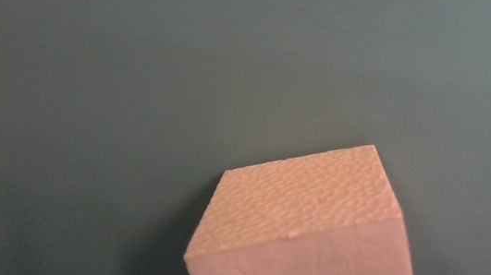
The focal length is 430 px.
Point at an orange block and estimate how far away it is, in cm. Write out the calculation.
Location: (301, 234)
Edges: (184, 257), (404, 227)
Span in the image = sqrt((404 - 184)**2 + (257 - 227)**2) = 222 px
Actual span ~ 5.9 cm
Distance = focal length * actual span / span in the image = 430 * 5.9 / 222 = 11.4 cm
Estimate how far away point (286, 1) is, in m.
0.160
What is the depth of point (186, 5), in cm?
16.2
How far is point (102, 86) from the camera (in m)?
0.170
